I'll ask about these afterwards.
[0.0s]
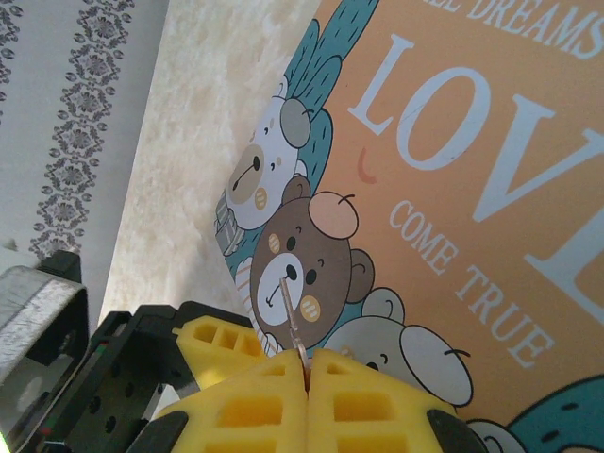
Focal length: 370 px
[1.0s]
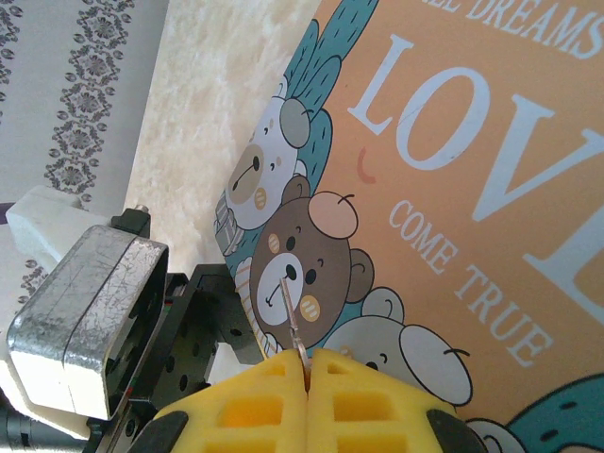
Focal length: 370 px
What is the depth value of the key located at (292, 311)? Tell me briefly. About 115 mm from the camera.
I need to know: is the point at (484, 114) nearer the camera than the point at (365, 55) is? yes
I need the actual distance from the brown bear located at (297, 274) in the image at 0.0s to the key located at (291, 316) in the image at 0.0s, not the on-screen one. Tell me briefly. 14 mm or so.
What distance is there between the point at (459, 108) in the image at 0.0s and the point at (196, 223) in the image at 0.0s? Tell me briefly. Roughly 311 mm in a straight line.
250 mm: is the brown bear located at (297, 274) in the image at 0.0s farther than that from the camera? no
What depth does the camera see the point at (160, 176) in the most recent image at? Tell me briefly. Close to 464 mm.
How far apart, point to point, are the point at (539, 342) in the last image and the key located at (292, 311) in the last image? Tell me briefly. Roughly 68 mm in a straight line.
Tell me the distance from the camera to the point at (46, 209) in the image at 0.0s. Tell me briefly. Estimated at 585 mm.
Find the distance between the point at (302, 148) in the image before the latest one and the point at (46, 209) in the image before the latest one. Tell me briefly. Just about 613 mm.
